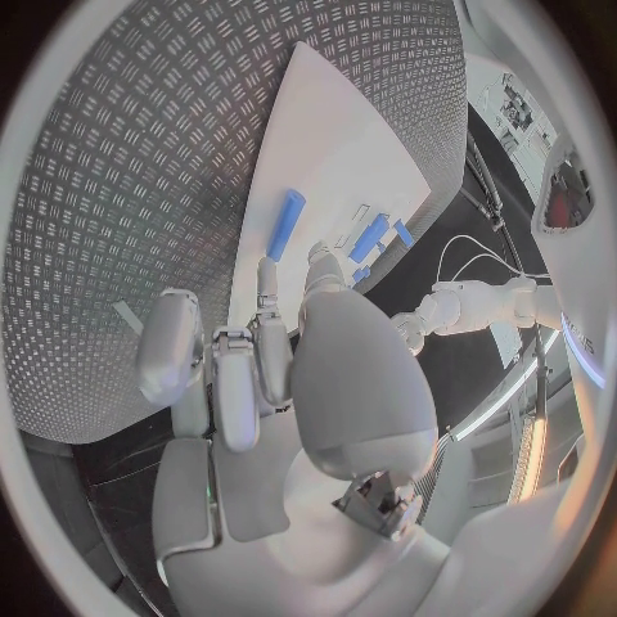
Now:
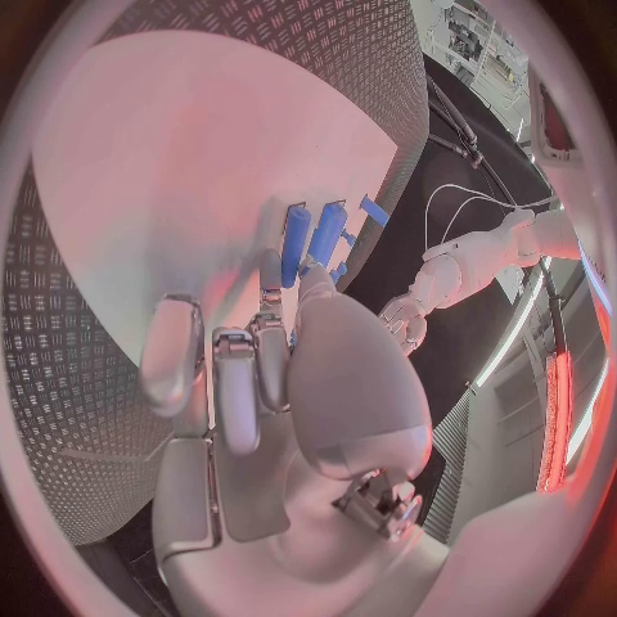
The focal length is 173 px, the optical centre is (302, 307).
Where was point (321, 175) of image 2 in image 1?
[381, 192]
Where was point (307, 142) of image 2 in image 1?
[382, 170]
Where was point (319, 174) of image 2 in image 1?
[380, 191]
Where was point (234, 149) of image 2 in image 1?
[354, 158]
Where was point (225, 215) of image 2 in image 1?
[334, 190]
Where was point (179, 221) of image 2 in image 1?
[318, 179]
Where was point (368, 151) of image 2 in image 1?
[411, 187]
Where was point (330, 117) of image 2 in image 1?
[397, 160]
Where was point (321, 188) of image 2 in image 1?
[378, 201]
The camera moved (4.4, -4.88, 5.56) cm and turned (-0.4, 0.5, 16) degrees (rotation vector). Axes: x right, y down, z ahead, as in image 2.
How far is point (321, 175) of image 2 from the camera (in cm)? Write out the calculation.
Match in image 1: (381, 192)
Lens distortion: too large to triangulate
Depth: about 12.7 cm
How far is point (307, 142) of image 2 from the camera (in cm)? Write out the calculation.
Match in image 1: (382, 170)
Lens distortion: too large to triangulate
Depth: about 9.4 cm
